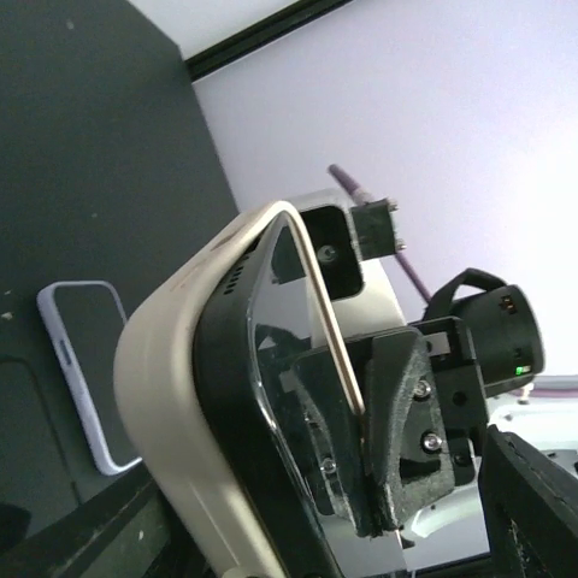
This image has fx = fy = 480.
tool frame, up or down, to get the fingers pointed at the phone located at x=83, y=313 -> down
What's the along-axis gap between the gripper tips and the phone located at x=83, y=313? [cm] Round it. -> 25
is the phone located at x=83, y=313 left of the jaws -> Yes
